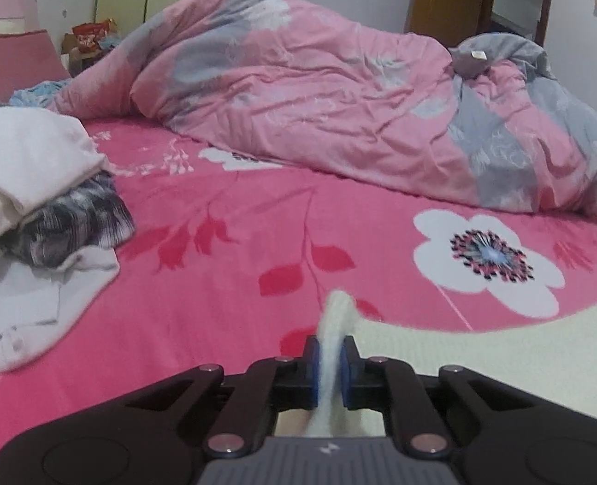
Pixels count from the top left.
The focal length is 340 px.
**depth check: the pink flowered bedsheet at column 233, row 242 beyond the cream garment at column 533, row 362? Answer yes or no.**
yes

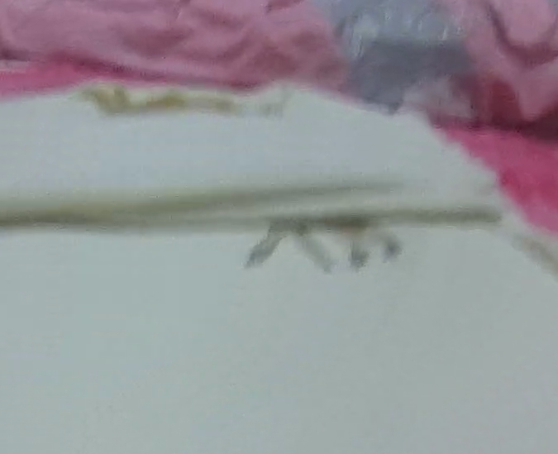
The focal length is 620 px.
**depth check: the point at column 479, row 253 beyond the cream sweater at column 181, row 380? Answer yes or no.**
yes

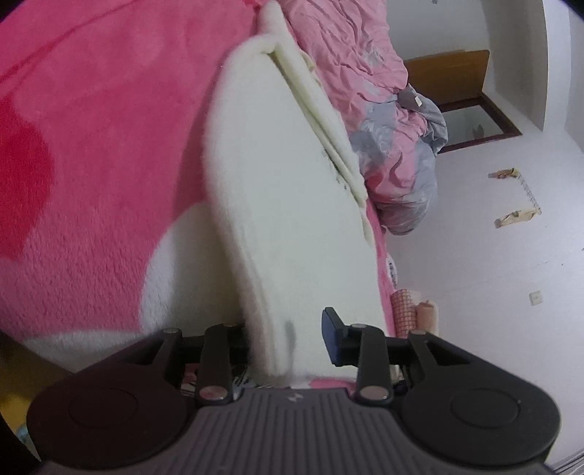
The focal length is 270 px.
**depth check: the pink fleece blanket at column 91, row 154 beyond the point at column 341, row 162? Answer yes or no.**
no

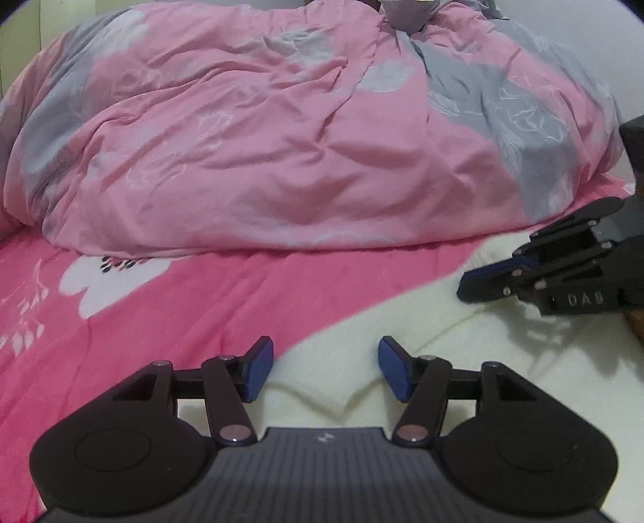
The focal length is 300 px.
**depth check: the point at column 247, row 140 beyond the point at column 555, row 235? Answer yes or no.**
yes

